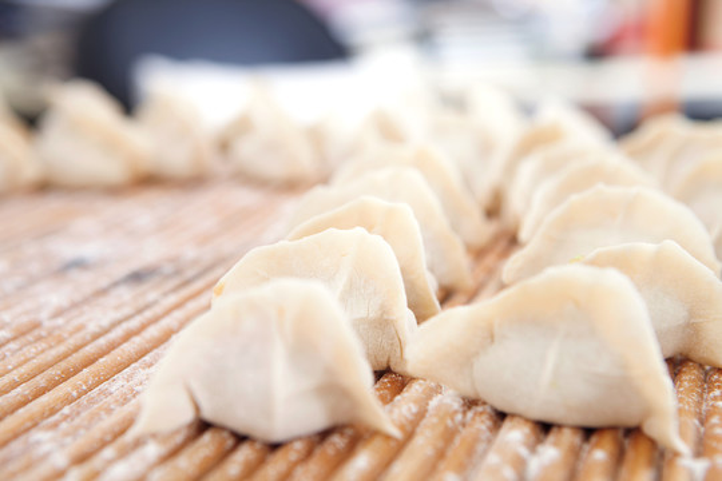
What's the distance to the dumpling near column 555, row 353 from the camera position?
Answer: 0.283 metres
